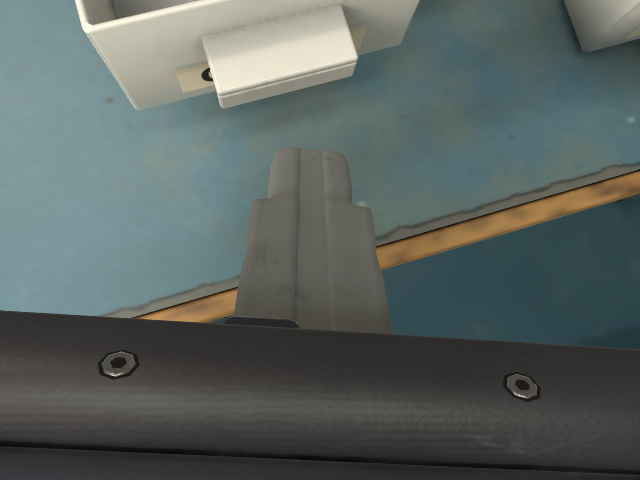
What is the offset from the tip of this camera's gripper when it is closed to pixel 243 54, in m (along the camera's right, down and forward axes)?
(-0.017, -0.033, -0.007)

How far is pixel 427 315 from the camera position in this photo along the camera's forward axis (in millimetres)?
1051

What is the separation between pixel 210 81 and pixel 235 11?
3.8 cm

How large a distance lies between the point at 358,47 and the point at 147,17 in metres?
0.075

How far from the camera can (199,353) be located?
7.3 cm

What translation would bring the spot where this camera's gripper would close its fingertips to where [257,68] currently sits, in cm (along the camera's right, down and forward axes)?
(-1.4, -2.9, -0.8)

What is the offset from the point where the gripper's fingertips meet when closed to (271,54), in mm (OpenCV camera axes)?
(-10, -34, -7)

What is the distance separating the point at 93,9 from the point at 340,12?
0.215 ft

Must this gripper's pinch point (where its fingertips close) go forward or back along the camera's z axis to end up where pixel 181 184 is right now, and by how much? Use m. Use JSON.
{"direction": "forward", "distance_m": 0.092}

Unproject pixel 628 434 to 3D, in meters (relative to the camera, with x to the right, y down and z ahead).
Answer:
(0.037, 0.023, 0.069)

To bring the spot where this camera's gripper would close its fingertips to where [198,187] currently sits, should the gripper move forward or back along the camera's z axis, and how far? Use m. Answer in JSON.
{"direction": "forward", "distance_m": 0.092}

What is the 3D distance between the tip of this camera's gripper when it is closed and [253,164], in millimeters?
101

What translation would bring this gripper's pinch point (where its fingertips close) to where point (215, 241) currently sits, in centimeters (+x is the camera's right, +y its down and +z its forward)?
(-4.2, 1.7, 8.9)

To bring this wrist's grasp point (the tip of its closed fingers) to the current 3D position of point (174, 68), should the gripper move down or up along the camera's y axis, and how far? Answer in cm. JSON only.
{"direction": "up", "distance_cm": 3.4}

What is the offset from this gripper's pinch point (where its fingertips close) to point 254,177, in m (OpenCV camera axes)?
(-0.026, -0.011, 0.095)

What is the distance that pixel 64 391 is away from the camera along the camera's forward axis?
66 millimetres

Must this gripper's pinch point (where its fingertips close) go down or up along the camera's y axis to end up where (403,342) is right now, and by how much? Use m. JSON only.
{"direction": "down", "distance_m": 0.031}

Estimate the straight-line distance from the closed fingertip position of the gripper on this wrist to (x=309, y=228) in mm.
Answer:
42

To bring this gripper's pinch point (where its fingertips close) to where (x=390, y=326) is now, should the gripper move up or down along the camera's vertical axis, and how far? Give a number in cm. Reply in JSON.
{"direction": "down", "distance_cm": 3.2}

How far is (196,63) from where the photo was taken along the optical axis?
17.0cm
